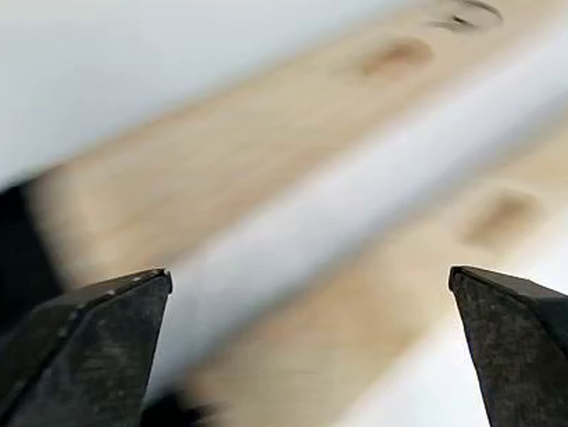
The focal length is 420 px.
> closer one? the point at [38, 345] / the point at [456, 6]
That would be the point at [38, 345].
> How far does the camera sit from the point at [79, 383]? Roughly is fine.
The depth is 0.06 m.
> Camera distance of the point at [333, 223]? Roughly is fine.
0.14 m from the camera.
> From this vantage point, how far off is the point at [85, 405]? Roughly is fine.
Maybe 0.06 m.
> Say how far the point at [38, 345] is from the point at [85, 405]. Roughly is fine.
Around 0.01 m, point to point.
> What's the depth to the point at [68, 422]? Roughly is fine.
Maybe 0.06 m.
> How far from the camera would you say the point at [78, 356] is? Roughly is fine.
The point at [78, 356] sits about 0.06 m away.
